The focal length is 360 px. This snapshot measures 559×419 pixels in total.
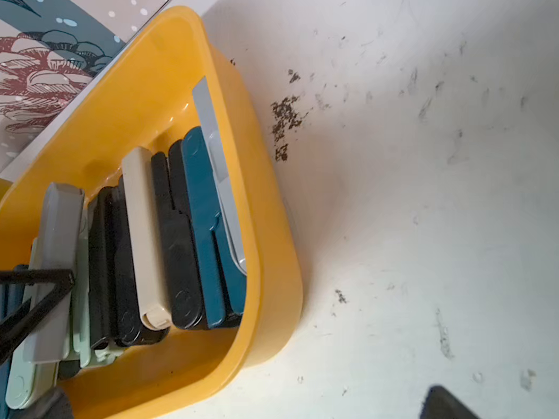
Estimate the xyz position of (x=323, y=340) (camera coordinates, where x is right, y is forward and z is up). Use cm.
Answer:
(2.4, 21.4, -7.1)

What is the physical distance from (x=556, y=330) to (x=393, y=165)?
0.100 m

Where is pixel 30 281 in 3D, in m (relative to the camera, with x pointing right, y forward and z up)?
(-0.192, 0.257, -0.051)

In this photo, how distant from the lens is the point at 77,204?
30.1 cm

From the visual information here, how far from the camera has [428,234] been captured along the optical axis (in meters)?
0.195

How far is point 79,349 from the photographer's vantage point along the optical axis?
11.68 inches

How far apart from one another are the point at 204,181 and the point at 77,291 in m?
0.169

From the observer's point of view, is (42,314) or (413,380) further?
(42,314)

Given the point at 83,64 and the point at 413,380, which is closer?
the point at 413,380

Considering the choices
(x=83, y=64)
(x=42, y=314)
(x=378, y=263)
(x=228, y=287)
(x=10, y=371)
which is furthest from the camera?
(x=83, y=64)

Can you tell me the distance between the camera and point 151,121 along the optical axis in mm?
323

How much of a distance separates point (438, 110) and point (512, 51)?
4.1cm

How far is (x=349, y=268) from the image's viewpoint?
0.702ft

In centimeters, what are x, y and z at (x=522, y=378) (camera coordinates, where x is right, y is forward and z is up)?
(10.1, 16.3, -6.6)

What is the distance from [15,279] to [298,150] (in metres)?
0.225

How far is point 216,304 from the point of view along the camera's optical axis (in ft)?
0.743

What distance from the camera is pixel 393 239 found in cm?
20.4

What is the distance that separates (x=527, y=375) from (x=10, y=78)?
0.665 metres

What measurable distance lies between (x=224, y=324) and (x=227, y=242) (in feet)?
0.162

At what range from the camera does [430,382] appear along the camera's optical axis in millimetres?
181

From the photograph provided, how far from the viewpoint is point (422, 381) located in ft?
0.599

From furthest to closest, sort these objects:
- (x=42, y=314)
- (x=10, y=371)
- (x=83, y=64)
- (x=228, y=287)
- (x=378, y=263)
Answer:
(x=83, y=64), (x=10, y=371), (x=42, y=314), (x=228, y=287), (x=378, y=263)

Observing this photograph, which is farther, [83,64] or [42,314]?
[83,64]
